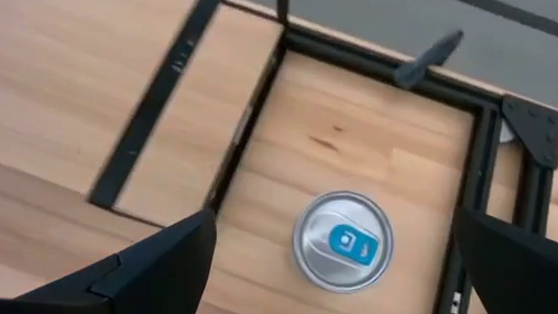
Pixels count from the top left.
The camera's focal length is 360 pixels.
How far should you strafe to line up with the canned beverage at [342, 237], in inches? 0.8 in right.
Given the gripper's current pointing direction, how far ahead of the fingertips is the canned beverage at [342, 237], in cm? Approx. 16.2 cm.
